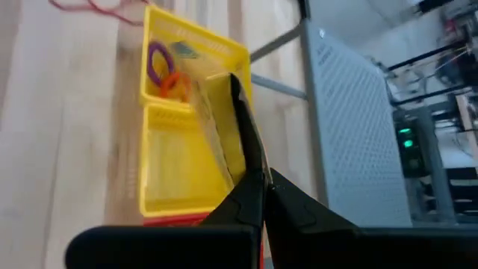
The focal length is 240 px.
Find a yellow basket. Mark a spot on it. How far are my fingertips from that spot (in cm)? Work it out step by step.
Where the fingertips would meet: at (262, 176), depth ≈ 10.9 cm
Yellow basket: at (184, 187), depth ≈ 31.0 cm
Forward = object depth - fingertip depth = 31.0 - 10.9 = 20.1 cm
Right of the fingertips ≈ -8.0 cm
Down from the fingertips ≈ 4.9 cm
Straight-line distance = √(forward² + right² + down²) = √(20.1² + (-8.0)² + 4.9²) = 22.2 cm
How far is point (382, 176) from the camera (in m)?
0.345
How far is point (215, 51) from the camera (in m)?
0.352
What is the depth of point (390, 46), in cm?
399.8
